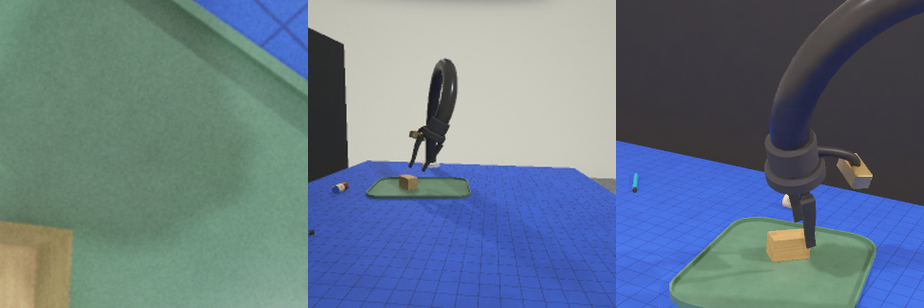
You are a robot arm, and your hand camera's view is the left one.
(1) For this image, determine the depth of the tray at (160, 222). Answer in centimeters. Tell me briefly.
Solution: Relative to the camera, the tray at (160, 222) sits at a depth of 15.2 centimeters.
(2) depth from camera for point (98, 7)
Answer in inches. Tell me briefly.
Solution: The distance from the camera to point (98, 7) is 6.2 inches.
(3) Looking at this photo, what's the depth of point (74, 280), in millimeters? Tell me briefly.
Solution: The camera is separated from point (74, 280) by 156 millimeters.
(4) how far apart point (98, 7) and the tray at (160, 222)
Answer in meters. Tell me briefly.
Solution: Measured point to point, point (98, 7) and the tray at (160, 222) are 0.088 meters apart.
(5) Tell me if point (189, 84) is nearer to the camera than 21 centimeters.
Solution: Yes
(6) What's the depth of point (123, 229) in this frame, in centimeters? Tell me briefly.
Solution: Looking through the camera, point (123, 229) is about 15.3 centimeters away.
